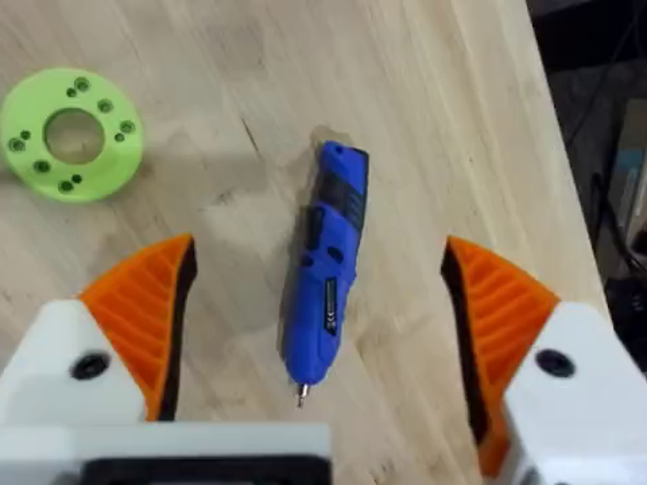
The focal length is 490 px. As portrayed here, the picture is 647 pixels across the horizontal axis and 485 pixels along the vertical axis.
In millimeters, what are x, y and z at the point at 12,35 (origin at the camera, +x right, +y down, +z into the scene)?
(-209, -139, 323)

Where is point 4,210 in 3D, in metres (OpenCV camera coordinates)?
(-0.225, -0.022, 0.342)

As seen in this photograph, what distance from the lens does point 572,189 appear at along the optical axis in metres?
0.57

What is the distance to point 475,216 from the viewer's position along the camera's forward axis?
1.711 ft

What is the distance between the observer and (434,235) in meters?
0.51

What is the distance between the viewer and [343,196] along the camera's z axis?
0.40 m

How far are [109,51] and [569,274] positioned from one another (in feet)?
1.78

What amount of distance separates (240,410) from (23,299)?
0.676ft

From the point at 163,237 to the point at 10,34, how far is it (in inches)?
6.81

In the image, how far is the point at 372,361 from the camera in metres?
0.50

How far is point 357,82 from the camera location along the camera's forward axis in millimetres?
436

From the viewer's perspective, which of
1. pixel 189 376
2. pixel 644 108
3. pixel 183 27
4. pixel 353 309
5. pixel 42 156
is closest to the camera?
pixel 42 156

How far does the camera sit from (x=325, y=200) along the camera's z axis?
393 millimetres

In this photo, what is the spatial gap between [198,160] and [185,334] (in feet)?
0.48

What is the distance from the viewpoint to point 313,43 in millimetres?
412

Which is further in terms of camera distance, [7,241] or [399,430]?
[399,430]

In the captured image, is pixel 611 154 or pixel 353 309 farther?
pixel 611 154

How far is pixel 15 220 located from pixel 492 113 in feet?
1.44

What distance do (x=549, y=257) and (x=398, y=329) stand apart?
211 mm

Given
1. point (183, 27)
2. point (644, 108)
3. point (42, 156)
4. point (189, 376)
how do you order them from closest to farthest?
point (42, 156), point (183, 27), point (189, 376), point (644, 108)

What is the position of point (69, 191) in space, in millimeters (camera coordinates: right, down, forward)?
(-176, -35, 337)

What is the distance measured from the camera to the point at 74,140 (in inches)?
13.72

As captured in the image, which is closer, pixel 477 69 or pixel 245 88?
pixel 245 88
